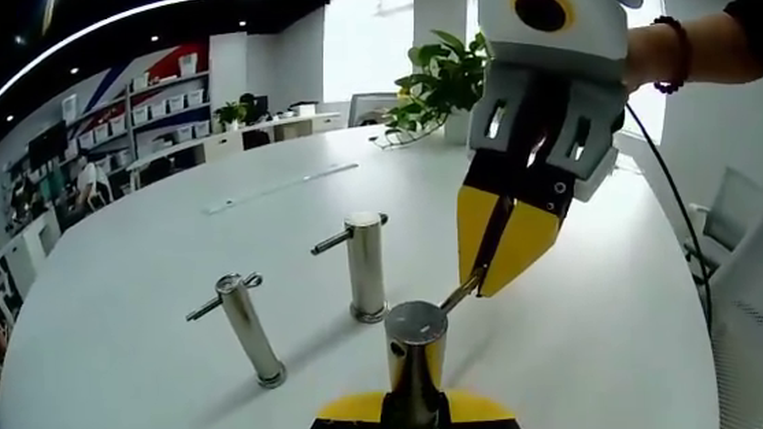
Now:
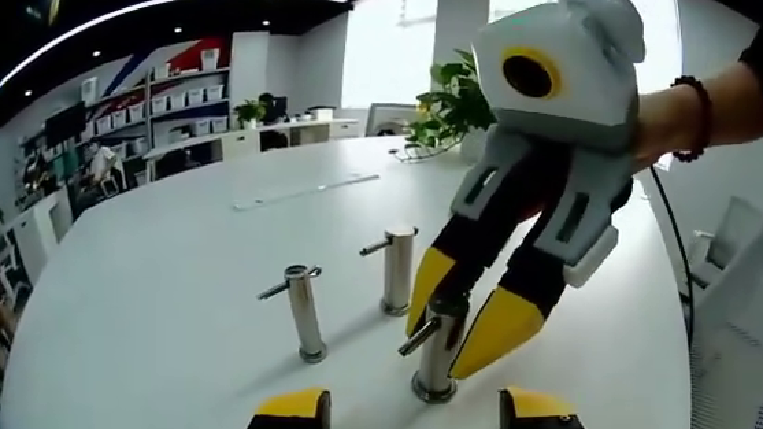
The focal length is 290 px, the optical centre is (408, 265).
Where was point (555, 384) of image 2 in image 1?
[567, 395]
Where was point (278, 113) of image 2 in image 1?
[260, 112]
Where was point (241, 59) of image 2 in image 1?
[220, 62]
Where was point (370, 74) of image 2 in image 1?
[349, 66]
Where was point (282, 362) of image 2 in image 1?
[242, 385]
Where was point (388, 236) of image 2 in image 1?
[348, 227]
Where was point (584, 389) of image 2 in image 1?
[601, 398]
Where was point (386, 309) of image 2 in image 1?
[358, 315]
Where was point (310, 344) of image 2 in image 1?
[264, 367]
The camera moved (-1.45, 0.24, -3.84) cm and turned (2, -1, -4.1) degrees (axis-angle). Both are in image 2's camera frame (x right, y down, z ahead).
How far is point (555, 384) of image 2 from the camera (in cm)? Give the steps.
Match in image 1: (567, 395)
Lens distortion: too large to triangulate
Estimated depth ≈ 16.2 cm
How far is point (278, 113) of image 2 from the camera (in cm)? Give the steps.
Match in image 1: (260, 112)
Lens distortion: too large to triangulate
Estimated depth ≈ 305.8 cm
